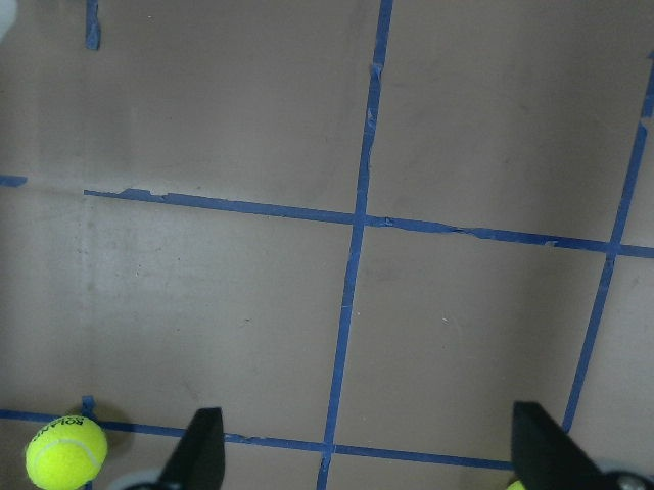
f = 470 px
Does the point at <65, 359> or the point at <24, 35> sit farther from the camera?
the point at <65, 359>
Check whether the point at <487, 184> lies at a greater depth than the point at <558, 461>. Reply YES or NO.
YES
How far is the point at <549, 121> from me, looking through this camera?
41.3 centimetres
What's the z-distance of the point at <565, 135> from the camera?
41.6 centimetres
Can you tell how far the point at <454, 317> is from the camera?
45.4 centimetres
